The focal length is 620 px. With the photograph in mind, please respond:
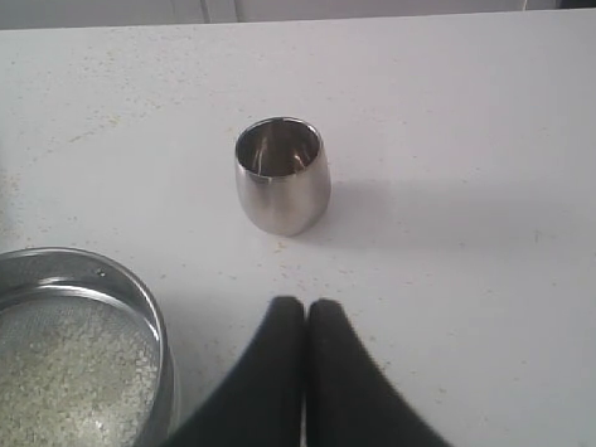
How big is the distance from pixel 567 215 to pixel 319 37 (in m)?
0.338

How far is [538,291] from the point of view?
0.450 metres

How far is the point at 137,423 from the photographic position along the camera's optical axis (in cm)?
41.6

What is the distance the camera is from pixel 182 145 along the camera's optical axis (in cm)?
58.9

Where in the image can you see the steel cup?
[282, 176]

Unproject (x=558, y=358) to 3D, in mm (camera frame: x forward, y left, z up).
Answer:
(417, -172, -88)

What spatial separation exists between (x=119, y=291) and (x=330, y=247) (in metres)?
0.163

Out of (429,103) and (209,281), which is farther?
(429,103)

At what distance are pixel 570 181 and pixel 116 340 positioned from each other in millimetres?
379

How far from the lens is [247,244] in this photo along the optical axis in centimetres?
50.3

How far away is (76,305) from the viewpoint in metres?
0.480

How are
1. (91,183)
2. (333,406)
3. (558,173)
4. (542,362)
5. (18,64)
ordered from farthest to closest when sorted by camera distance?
(18,64) > (91,183) > (558,173) > (542,362) > (333,406)

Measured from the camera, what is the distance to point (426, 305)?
451mm

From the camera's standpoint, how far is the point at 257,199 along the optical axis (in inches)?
18.39

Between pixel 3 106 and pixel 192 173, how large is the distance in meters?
0.247

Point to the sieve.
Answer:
(150, 339)

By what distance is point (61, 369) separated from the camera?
446 mm

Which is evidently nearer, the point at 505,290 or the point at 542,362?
the point at 542,362

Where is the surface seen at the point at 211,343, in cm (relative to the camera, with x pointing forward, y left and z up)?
(44.9, 6.2, -8.4)
